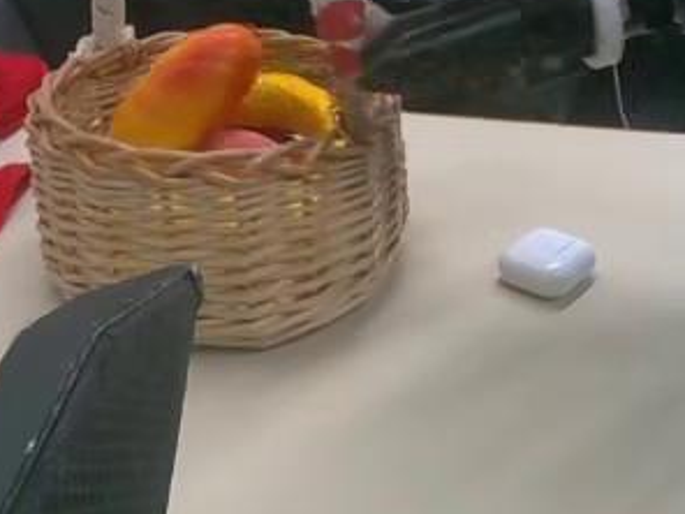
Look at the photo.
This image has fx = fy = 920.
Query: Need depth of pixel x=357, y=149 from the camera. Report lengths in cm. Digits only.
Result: 44.3
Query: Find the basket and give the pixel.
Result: x=227, y=211
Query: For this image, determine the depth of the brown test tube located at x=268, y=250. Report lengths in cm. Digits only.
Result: no brown test tube in this image
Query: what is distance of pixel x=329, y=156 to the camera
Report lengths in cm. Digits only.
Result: 43.5
